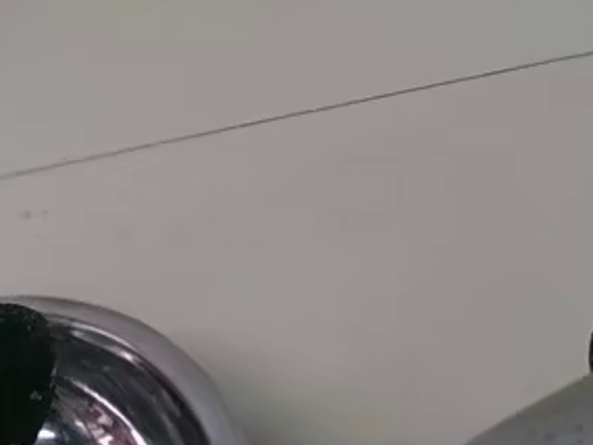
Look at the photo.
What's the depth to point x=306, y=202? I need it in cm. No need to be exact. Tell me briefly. Along the camera's viewing axis, point x=306, y=202 is 21 cm out.
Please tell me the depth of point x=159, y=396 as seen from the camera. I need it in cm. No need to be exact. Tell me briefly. From the lens, point x=159, y=396 is about 14 cm away.
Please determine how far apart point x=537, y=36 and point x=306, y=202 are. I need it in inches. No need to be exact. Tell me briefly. distance from point x=537, y=36 to point x=306, y=202 is roughly 3 in
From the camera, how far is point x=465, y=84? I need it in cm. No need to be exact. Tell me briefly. Point x=465, y=84 has a depth from the camera of 23 cm.
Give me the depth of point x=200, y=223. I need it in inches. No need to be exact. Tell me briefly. From the viewpoint of this photo, point x=200, y=223 is 9 in away.
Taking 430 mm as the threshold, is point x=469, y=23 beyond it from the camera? No
